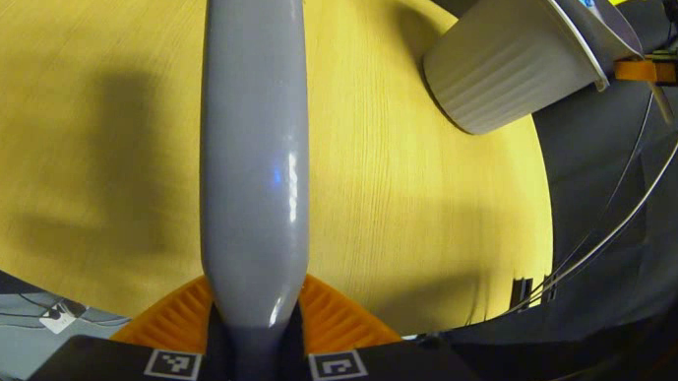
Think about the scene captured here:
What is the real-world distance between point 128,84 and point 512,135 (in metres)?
0.653

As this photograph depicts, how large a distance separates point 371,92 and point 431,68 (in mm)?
136

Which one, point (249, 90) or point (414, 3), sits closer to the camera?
point (249, 90)

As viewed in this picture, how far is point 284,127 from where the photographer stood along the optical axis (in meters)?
0.102

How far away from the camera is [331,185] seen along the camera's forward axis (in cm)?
31.3

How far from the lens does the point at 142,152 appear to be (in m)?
0.219

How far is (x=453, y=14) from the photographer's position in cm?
61.3

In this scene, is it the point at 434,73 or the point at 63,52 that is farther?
the point at 434,73

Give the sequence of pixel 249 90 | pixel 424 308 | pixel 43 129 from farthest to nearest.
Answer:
1. pixel 424 308
2. pixel 43 129
3. pixel 249 90

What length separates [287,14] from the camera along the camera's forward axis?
10.1 cm

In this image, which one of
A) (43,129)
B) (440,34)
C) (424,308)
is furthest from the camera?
(440,34)

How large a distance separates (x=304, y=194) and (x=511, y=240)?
48.4 cm

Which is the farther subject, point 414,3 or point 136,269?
point 414,3

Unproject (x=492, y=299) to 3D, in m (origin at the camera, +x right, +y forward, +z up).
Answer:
(0.242, 0.415, -0.196)

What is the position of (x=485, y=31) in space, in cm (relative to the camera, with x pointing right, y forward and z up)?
(20.8, 33.2, 21.5)

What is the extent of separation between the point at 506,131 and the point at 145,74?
2.013 feet

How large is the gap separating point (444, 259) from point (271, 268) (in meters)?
0.319

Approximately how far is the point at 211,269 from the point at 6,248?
20.6 centimetres

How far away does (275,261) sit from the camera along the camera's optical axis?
0.103m

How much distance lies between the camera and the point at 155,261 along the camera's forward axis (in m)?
0.207

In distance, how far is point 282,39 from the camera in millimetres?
100

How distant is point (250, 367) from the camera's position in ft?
0.333

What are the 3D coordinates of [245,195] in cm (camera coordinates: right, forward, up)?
(-3.0, 9.8, -0.2)
